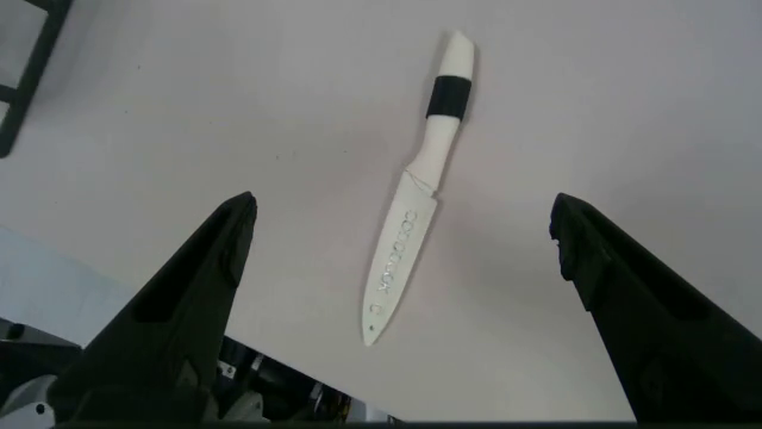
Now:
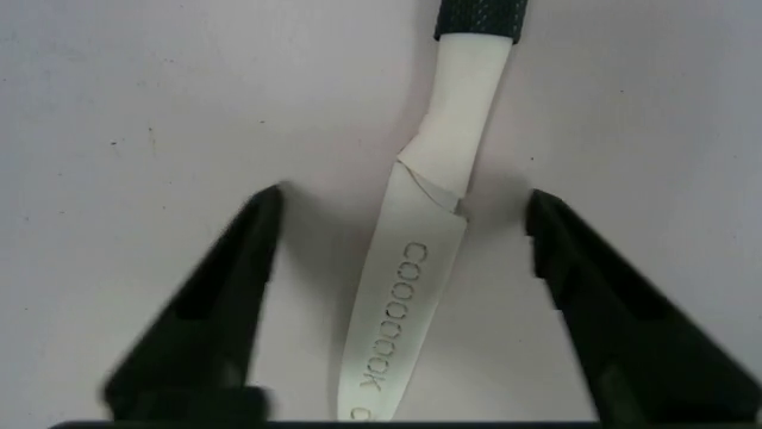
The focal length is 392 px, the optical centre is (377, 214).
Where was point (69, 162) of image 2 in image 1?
[262, 159]
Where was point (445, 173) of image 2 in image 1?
[427, 177]
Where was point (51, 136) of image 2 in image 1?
[258, 148]
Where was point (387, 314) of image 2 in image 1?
[394, 248]
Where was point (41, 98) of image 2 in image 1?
[259, 132]
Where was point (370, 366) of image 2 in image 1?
[383, 279]
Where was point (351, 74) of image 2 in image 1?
[388, 130]
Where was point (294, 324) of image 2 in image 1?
[346, 251]
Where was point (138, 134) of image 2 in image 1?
[294, 149]
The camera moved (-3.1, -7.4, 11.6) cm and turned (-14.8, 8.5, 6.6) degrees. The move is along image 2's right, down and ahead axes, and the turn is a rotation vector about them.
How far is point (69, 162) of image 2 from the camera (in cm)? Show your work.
In image 1: (262, 159)
Lens distortion: small
With the camera's turn undone = (262, 159) rotated by (14.8, -8.5, -6.6) degrees = (171, 62)
Parallax in x = 171 - 69 = 102 px
Pixels from centre = 171 - 377 = -206 px
Depth = (focal length * move right - pixels from centre * move ahead) / parallax = (392 * (-3.1) - (-206) * 11.6) / 102 = (-1215.2 - (-2389.6)) / 102 = 1174.4 / 102 = 11.5 cm
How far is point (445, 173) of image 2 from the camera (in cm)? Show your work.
In image 1: (427, 177)
Lens distortion: small
With the camera's turn undone = (427, 177) rotated by (14.8, -8.5, -6.6) degrees = (359, 68)
Parallax in y = 68 - 173 = -105 px
Pixels from centre = 68 - 214 = -146 px
Depth = (focal length * move down - pixels from centre * move ahead) / parallax = (392 * (-7.4) - (-146) * 11.6) / (-105) = (-2900.8 - (-1693.6)) / (-105) = -1207.2 / (-105) = 11.5 cm
